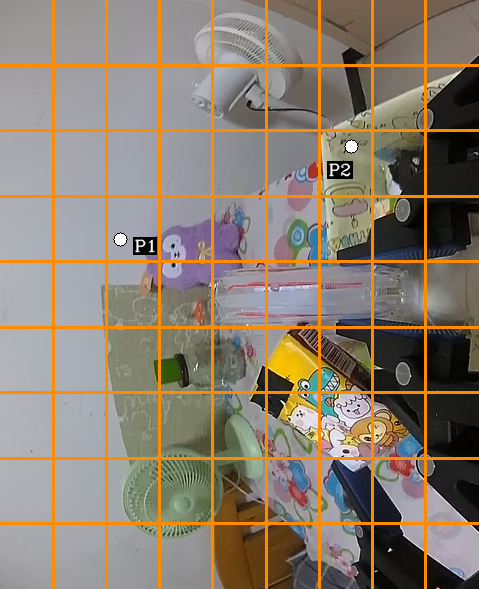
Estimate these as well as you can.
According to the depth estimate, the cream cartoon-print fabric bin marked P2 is 23.6 cm from the camera.
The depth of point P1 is 64.8 cm.
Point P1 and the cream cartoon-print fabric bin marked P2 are 55.9 cm apart.
